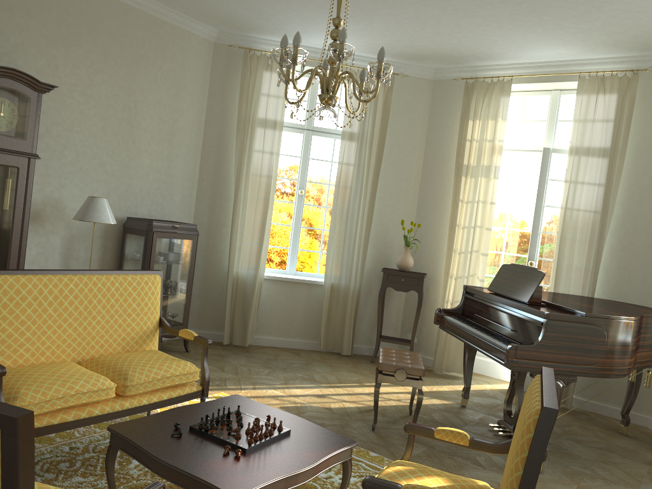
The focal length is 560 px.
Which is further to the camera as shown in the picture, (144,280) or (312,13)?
(312,13)

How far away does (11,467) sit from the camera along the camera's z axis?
1.26m

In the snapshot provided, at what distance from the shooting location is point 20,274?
328 cm

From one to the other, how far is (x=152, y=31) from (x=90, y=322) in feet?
11.7

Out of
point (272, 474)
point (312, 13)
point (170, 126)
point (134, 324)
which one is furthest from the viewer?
point (170, 126)

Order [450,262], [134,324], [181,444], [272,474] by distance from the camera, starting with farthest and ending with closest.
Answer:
[450,262] > [134,324] > [181,444] > [272,474]

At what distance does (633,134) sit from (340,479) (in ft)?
14.7

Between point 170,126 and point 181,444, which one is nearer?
point 181,444

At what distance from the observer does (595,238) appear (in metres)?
5.70

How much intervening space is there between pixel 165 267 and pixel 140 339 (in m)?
1.90

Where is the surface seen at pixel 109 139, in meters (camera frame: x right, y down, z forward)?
(-2.17, -1.05, 5.66)

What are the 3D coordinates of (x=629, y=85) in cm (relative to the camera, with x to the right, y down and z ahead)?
(297, -156, 553)

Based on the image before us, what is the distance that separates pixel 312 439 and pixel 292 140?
482cm

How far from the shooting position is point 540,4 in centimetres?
469

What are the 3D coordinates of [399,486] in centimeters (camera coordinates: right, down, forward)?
(26, 85, 199)

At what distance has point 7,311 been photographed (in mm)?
3184

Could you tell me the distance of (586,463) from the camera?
4.33 meters

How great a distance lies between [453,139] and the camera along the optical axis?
680cm

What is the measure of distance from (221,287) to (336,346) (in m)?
1.56

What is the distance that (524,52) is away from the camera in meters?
5.90

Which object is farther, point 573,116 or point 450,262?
point 450,262

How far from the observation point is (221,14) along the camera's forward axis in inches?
232

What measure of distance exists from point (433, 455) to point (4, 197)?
3.84m
